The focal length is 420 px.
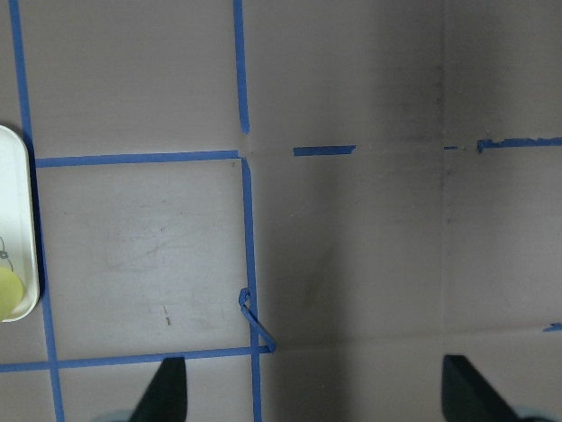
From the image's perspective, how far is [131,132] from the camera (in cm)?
47.4

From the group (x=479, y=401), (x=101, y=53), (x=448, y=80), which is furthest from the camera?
(x=448, y=80)

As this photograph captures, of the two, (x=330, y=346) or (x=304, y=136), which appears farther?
(x=330, y=346)

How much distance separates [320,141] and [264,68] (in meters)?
0.10

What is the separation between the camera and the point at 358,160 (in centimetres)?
49.6

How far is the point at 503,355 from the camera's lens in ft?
1.77

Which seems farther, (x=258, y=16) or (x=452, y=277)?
(x=452, y=277)

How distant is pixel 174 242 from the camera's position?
0.49 metres

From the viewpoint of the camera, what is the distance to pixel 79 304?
0.49 meters

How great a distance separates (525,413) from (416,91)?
0.45 m

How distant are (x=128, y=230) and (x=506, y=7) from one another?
0.52 metres

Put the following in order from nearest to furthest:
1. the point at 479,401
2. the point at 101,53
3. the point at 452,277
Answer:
the point at 479,401 → the point at 101,53 → the point at 452,277

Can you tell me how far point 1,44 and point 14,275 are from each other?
256 millimetres

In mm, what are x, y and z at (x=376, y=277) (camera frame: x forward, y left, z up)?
(515, -118, -82)

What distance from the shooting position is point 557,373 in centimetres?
55.0

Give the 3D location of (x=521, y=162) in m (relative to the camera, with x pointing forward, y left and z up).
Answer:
(0.510, -0.297, 0.060)

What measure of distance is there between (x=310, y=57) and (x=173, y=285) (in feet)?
1.02

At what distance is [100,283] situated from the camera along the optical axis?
0.49m

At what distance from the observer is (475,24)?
1.590 feet

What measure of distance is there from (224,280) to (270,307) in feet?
0.21

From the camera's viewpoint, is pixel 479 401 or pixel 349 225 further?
pixel 349 225

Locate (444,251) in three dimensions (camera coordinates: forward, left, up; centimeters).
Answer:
(51.7, -20.4, -5.0)

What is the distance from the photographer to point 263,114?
481 mm
